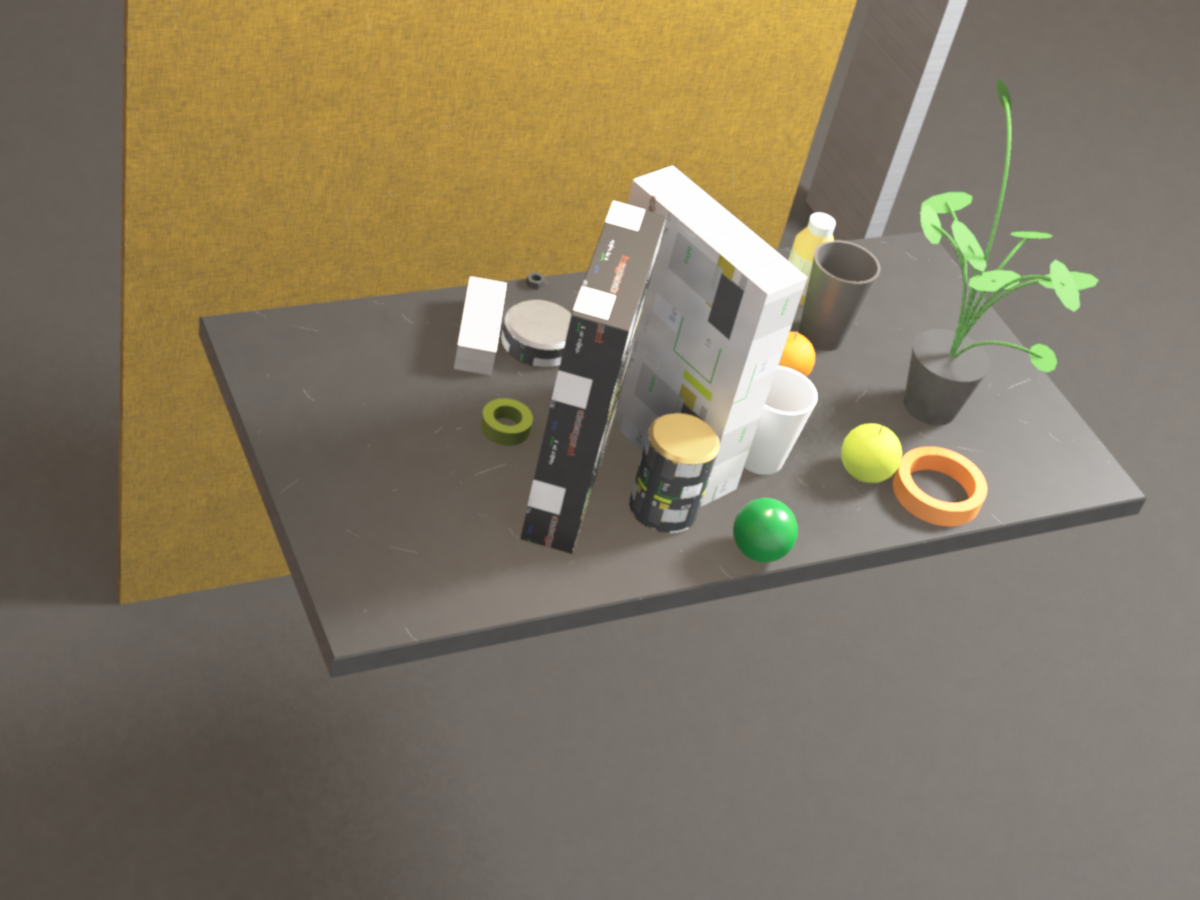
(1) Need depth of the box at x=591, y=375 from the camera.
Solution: 1.71 m.
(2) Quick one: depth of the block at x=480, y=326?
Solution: 2.05 m.
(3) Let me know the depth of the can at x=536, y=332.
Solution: 2.06 m.
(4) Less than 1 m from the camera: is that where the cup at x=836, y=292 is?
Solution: No.
